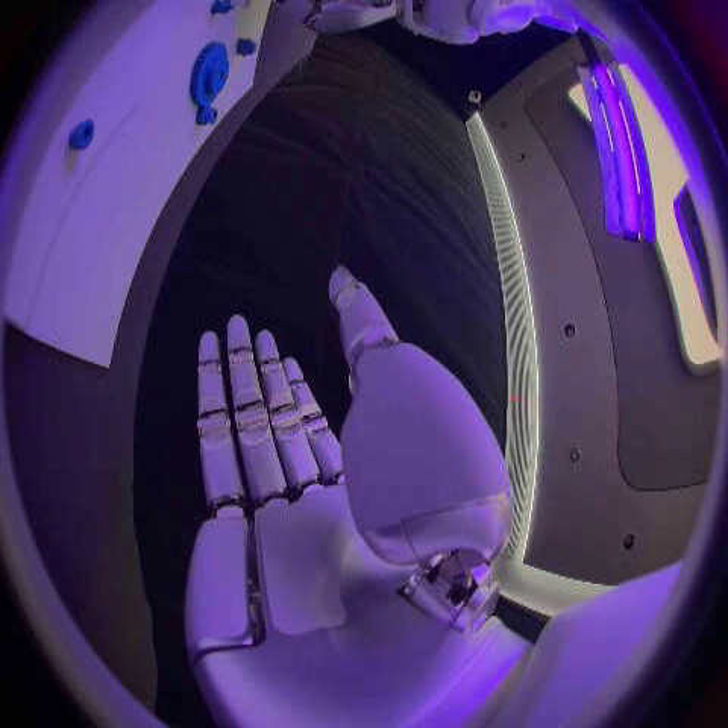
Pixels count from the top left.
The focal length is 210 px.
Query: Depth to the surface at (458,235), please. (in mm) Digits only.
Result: 1021
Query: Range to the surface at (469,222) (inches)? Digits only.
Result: 44.0
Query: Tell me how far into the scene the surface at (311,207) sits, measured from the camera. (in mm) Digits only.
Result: 638
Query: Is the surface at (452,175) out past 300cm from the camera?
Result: no
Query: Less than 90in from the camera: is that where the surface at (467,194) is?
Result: yes
